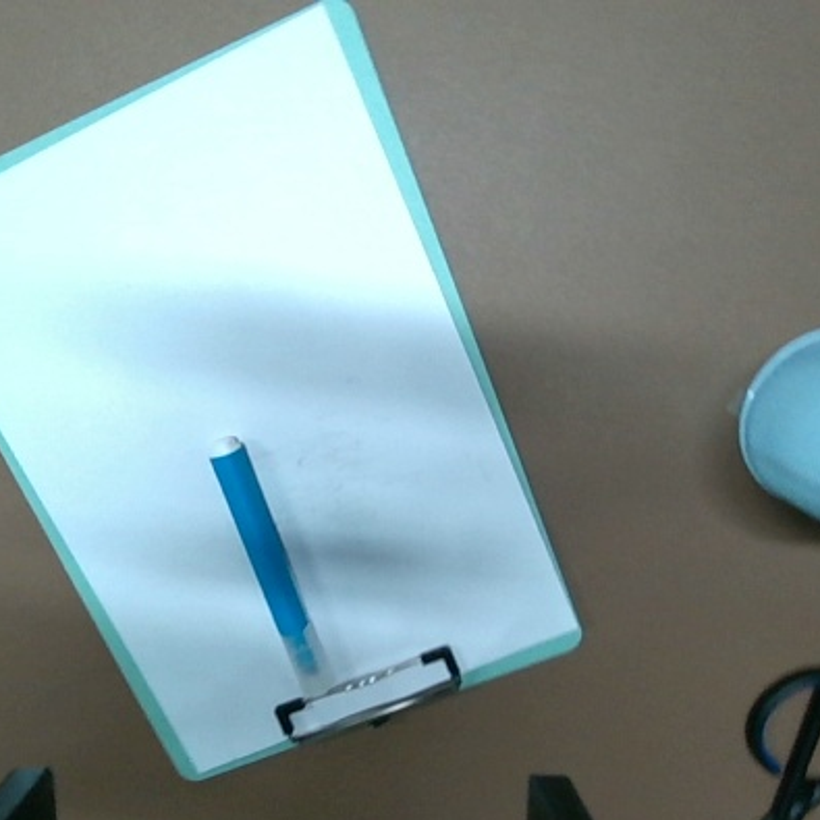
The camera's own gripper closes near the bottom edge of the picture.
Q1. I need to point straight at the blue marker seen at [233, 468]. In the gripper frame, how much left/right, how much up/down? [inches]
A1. left by 1.6 in and up by 2.0 in

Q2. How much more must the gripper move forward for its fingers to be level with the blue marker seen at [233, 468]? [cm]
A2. 20.6 cm

